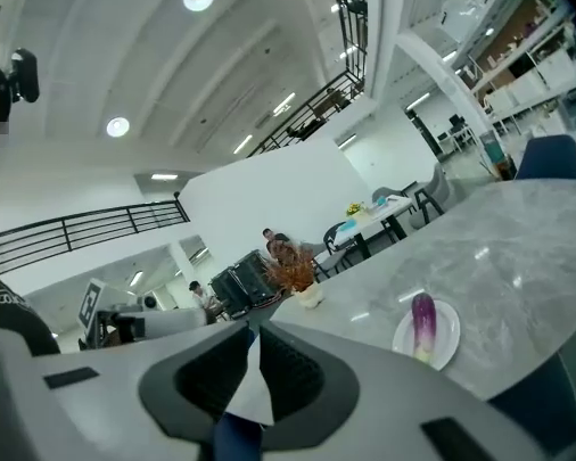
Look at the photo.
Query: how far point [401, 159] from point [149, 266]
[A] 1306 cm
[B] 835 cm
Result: [B] 835 cm
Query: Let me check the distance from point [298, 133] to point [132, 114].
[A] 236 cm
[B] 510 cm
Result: [B] 510 cm
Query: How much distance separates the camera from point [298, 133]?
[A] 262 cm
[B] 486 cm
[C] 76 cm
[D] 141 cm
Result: [B] 486 cm
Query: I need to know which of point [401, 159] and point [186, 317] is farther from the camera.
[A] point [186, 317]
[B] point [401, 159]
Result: [B] point [401, 159]
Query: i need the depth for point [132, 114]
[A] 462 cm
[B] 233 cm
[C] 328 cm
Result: [C] 328 cm
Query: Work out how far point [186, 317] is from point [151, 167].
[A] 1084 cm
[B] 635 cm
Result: [B] 635 cm
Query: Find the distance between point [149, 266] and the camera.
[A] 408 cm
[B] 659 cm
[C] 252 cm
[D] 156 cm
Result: [A] 408 cm
